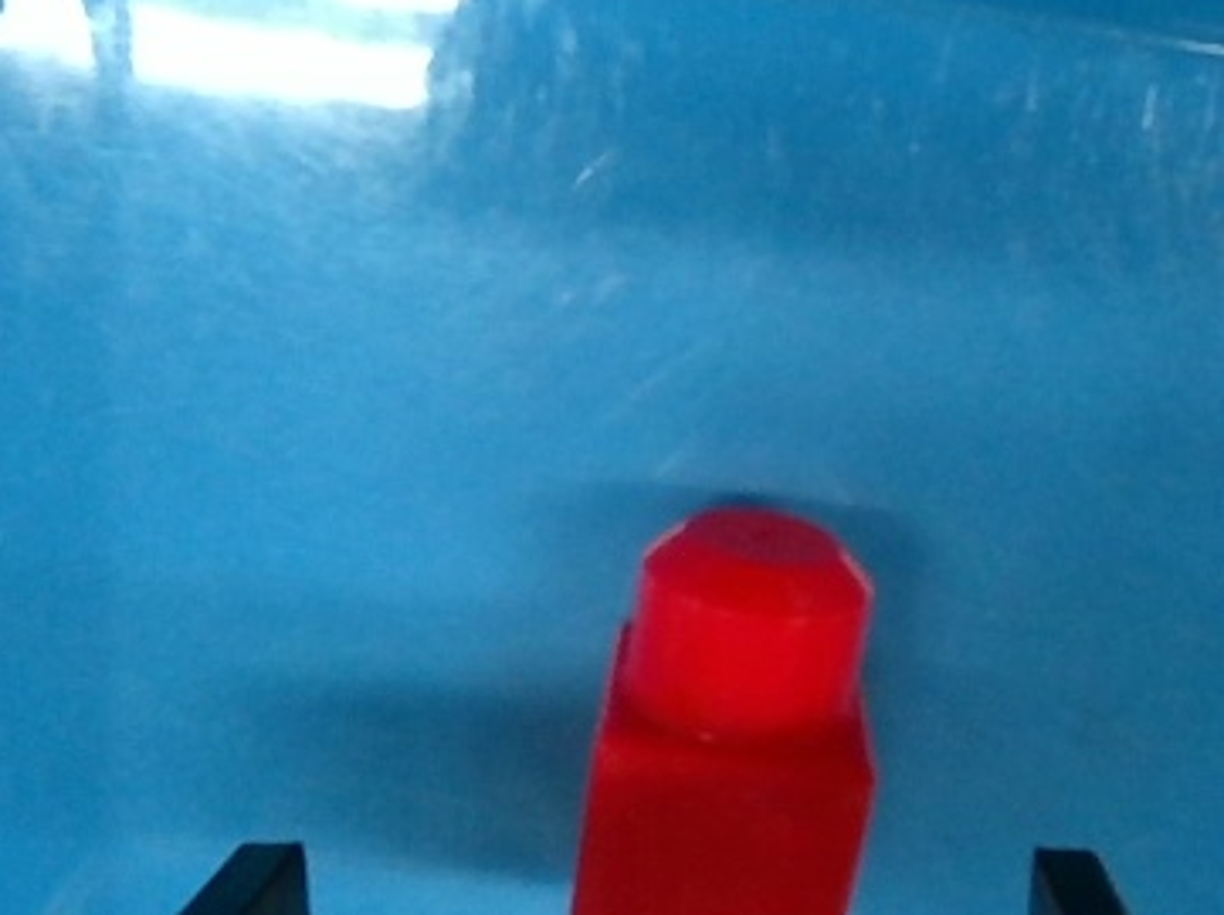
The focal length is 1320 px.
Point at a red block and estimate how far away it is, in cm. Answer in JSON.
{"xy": [723, 784], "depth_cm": 14.7}
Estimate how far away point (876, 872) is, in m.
0.185
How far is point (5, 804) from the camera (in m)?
0.180
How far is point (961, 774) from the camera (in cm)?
18.1
